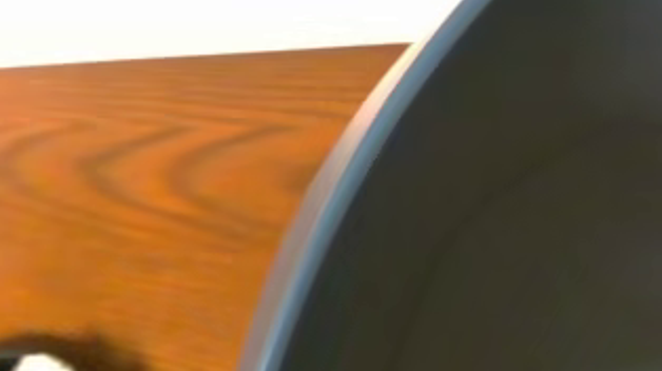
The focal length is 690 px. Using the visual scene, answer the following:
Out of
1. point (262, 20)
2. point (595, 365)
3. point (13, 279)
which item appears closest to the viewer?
point (595, 365)

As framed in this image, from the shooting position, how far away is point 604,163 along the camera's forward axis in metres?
0.151

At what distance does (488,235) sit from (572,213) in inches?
0.86

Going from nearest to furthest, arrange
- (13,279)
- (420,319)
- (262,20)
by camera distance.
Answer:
(420,319), (262,20), (13,279)

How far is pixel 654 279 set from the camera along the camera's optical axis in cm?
16.1

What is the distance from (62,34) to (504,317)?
1.734 feet

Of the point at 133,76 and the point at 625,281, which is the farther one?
the point at 133,76

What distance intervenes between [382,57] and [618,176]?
35.0 cm

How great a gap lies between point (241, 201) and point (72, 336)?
0.171 metres

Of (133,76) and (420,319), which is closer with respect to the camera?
(420,319)

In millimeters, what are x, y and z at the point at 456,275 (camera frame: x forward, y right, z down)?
(136, 23, 17)

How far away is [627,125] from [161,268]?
1.305 ft

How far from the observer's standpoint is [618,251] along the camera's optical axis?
0.157 metres

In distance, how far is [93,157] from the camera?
0.563 m

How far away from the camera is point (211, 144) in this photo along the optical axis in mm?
520

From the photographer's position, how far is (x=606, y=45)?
14.2cm

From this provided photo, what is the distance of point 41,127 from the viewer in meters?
0.602

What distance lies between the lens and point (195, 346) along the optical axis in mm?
460

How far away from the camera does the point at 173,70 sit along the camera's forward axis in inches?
22.23

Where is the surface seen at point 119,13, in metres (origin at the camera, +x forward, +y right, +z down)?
(0.521, -0.165, -0.134)

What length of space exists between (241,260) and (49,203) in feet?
0.669

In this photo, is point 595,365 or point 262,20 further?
point 262,20

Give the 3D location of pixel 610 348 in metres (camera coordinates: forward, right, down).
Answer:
(0.157, 0.060, 0.036)
